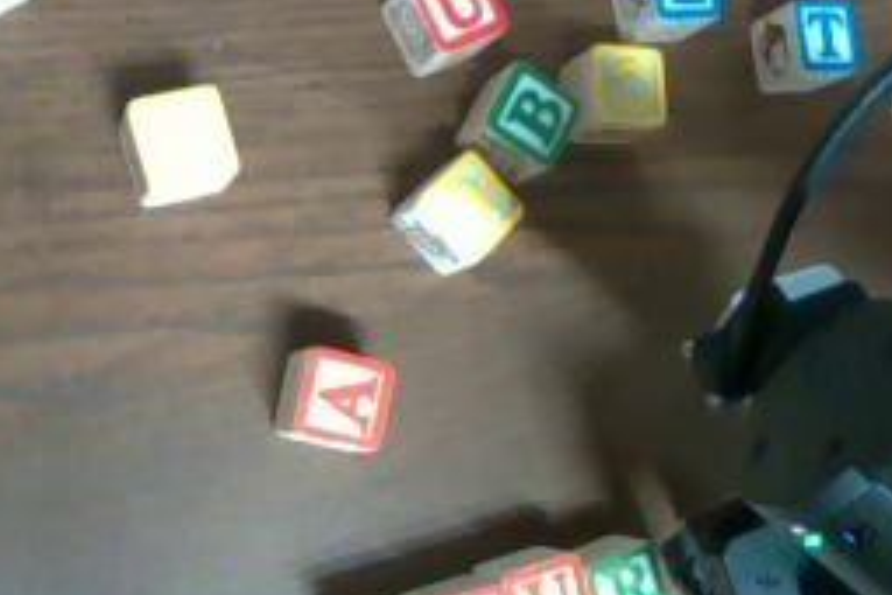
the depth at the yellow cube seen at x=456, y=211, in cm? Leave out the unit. 39.5
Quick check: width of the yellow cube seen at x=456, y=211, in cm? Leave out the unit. 3.8
